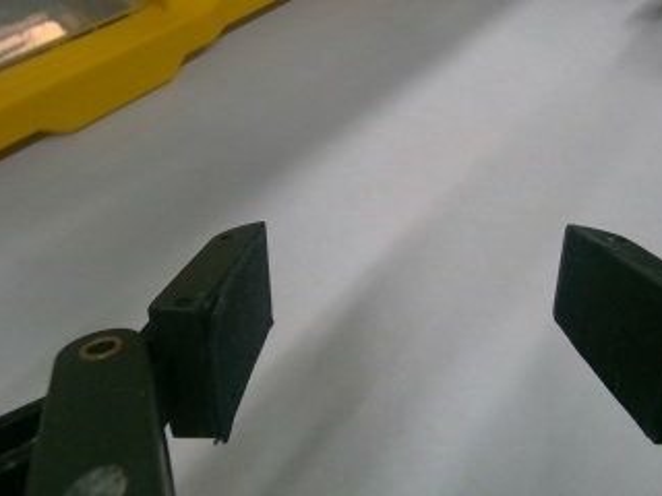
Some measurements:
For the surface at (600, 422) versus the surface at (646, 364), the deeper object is the surface at (600, 422).
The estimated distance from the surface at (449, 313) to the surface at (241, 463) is 84mm.
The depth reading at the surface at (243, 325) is 85mm.
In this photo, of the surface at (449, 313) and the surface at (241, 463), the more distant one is the surface at (449, 313).
